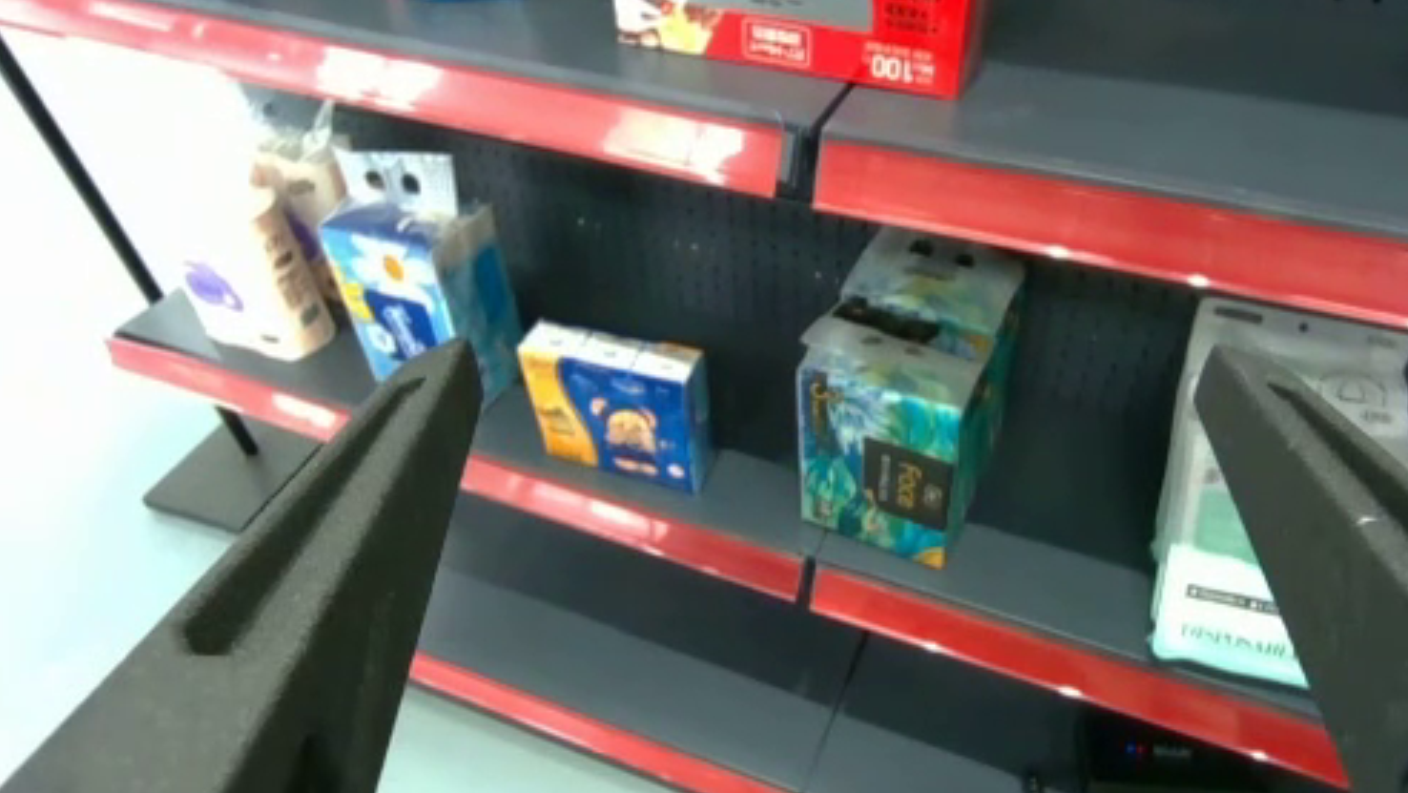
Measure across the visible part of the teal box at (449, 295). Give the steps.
Real size ≈ 15.0 cm
Endpoints: (352, 322), (507, 280)
Size in pixels = sqrt((507 - 352)^2 + (322 - 280)^2) = 161 px
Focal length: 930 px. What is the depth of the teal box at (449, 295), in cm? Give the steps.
Distance = focal length * real size / size in pixels = 930 * 15.0 / 161 = 86.6 cm
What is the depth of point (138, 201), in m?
1.35
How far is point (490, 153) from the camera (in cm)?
99.9
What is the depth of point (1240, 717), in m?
0.70
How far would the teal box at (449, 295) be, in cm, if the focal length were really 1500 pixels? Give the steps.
Distance = focal length * real size / size in pixels = 1500 * 15.0 / 161 = 139.8 cm
